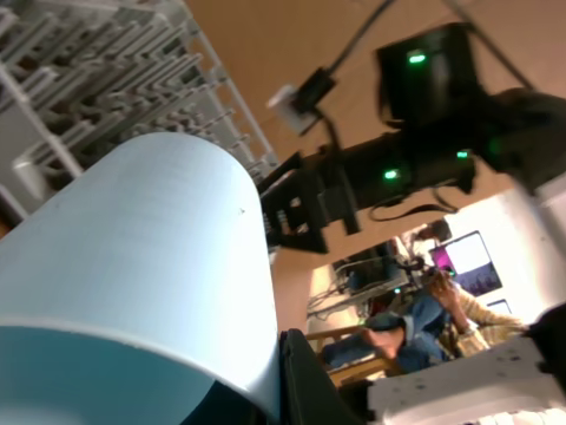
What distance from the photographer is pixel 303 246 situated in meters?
0.30

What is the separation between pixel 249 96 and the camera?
2.907 ft

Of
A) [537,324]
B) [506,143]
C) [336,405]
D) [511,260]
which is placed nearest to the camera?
[336,405]

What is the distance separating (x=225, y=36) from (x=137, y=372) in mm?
858

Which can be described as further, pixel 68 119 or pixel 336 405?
pixel 68 119

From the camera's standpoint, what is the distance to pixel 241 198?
0.11 metres

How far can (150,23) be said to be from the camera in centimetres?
59.5

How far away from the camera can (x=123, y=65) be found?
0.50 metres

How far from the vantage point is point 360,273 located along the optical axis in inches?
116.87

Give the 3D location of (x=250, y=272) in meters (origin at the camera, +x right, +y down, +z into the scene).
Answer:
(-0.007, 0.013, 0.084)

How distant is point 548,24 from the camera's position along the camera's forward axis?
28.95 inches

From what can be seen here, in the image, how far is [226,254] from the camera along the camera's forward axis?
0.261ft

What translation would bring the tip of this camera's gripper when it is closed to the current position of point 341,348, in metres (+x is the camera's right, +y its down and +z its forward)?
(0.306, 0.677, 1.909)

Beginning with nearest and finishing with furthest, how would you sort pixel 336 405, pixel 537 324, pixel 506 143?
1. pixel 336 405
2. pixel 506 143
3. pixel 537 324

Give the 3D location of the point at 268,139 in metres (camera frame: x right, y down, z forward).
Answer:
(-0.036, -0.174, 0.919)

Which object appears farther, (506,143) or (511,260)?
(511,260)

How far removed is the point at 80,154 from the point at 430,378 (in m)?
0.47

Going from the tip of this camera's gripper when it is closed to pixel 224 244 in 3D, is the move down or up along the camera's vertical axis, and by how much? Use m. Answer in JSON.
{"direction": "up", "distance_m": 0.027}

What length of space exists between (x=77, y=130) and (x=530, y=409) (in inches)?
20.38

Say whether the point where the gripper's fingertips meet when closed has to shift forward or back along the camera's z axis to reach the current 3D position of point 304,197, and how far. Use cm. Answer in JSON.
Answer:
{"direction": "forward", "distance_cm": 18.6}

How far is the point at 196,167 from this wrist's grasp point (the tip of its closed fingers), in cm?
5.4

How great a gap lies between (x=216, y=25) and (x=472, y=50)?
0.69m

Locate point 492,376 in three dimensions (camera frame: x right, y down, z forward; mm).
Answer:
(220, 172, 407)

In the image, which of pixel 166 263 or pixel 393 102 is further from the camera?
pixel 393 102

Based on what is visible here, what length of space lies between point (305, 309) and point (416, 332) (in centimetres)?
128.1

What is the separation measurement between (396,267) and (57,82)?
2.61 metres

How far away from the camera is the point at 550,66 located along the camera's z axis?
76.4 centimetres
